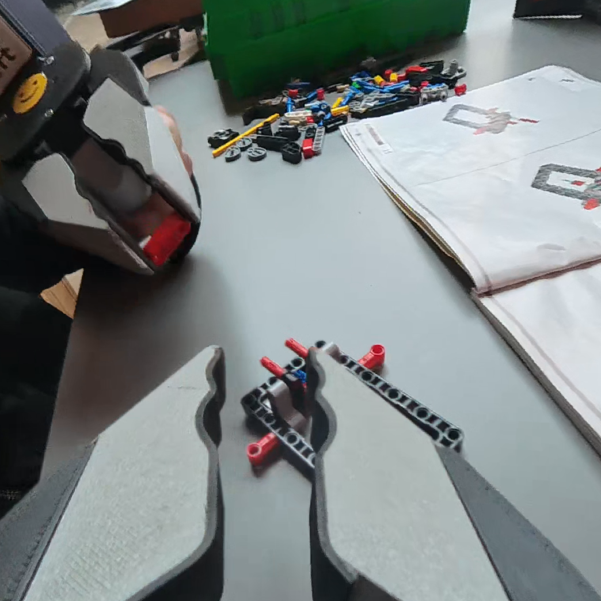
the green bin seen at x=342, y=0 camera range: 55.2 cm
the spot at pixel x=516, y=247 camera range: 27.2 cm
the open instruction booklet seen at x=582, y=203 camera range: 30.1 cm
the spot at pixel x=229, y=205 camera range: 40.3 cm
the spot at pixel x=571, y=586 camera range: 6.3 cm
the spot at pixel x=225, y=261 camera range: 33.8 cm
